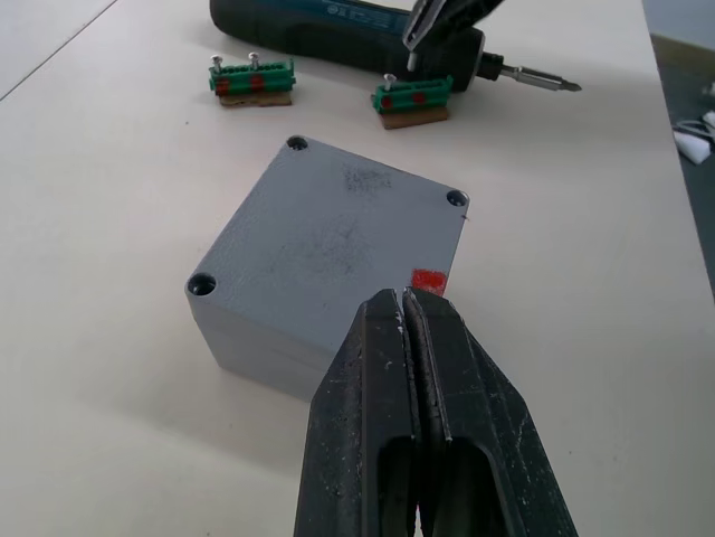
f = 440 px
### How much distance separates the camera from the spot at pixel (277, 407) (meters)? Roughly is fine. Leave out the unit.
0.15

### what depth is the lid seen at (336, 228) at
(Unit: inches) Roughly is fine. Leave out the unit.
5

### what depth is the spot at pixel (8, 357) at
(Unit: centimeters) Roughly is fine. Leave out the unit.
15

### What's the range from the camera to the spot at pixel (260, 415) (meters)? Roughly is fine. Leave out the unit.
0.15

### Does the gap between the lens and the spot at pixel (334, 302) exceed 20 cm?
no

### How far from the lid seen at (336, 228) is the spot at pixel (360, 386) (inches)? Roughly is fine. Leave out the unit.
3

